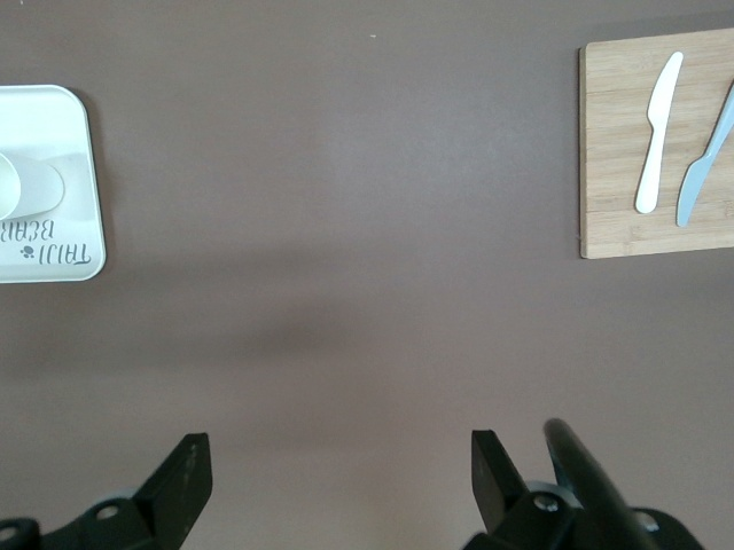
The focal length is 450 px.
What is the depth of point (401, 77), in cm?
49.6
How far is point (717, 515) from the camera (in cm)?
59.9
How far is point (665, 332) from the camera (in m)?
0.551
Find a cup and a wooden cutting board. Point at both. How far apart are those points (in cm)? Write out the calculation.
Cup: at (31, 188), depth ≈ 45.8 cm
Wooden cutting board: at (621, 69), depth ≈ 48.0 cm
Offset in the image plane ≈ 64.2 cm
Depth offset = 48.0 - 45.8 = 2.2 cm
Straight-line distance = √(offset in the image plane² + depth offset²) = √(64.2² + 2.2²) = 64.2 cm
